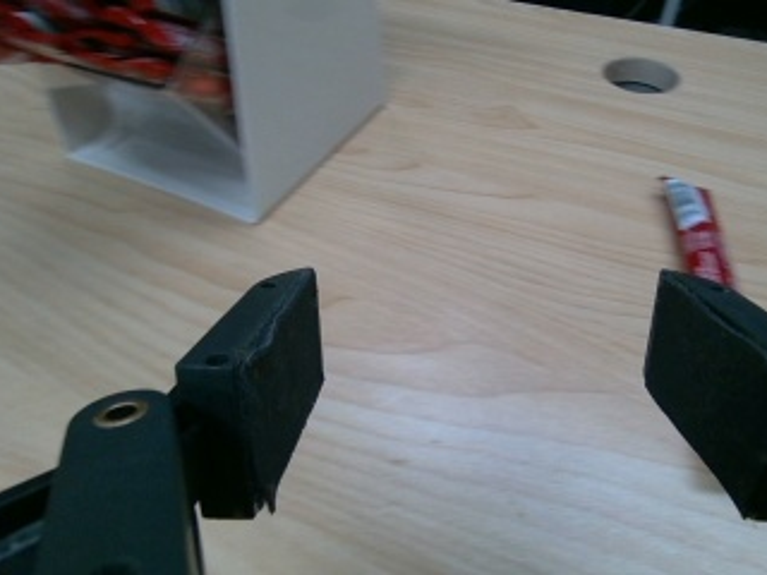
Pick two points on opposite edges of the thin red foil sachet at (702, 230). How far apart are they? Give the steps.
Physical size ≈ 1.8 cm
Endpoints: (679, 237), (718, 227)
Size in the image = √((718 - 679)² + (237 - 227)²) = 40 px
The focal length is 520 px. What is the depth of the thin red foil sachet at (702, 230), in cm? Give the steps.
Distance from the camera = focal length × physical size / size in the image = 520 × 1.8 / 40 = 23.4 cm
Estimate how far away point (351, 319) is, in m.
0.213
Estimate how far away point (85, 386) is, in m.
0.194
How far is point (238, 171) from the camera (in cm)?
27.7
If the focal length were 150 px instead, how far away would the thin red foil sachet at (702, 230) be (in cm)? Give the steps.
Distance from the camera = focal length × physical size / size in the image = 150 × 1.8 / 40 = 6.8 cm
